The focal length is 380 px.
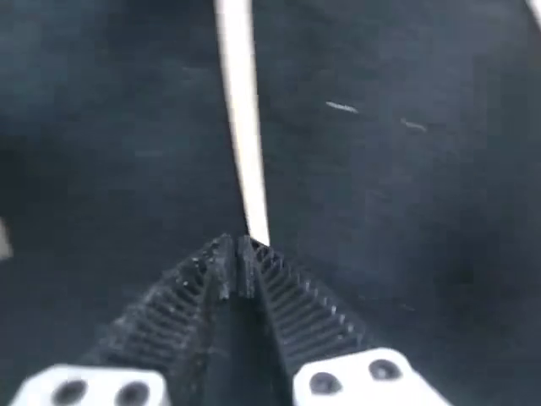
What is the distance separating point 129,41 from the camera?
0.118m

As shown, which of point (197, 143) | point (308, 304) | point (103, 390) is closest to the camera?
point (103, 390)

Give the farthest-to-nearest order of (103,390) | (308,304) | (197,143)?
(197,143) → (308,304) → (103,390)

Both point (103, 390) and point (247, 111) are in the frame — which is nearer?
point (103, 390)

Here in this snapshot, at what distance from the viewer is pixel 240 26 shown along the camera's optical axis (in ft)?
0.383

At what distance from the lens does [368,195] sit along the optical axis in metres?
0.123

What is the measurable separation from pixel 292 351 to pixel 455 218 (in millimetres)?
72

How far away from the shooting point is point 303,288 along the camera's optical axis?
0.103 metres

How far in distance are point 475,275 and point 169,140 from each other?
10.8 cm

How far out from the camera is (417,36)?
11.7 centimetres

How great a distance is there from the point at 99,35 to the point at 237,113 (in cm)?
4.8

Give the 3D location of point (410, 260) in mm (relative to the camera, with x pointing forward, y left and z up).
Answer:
(125, -47, -21)

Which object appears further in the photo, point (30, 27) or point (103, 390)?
point (30, 27)

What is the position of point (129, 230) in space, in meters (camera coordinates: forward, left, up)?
(0.124, 0.044, -0.011)

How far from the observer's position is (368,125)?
0.120m

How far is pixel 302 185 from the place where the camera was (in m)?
0.122

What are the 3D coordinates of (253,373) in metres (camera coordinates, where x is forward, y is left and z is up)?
(0.129, 0.004, -0.059)

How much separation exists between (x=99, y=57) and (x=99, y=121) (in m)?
0.019

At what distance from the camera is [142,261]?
0.411 ft

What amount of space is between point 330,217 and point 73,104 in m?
0.088

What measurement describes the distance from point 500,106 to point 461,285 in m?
0.058

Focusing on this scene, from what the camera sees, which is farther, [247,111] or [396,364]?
[247,111]

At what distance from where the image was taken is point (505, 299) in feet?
0.418
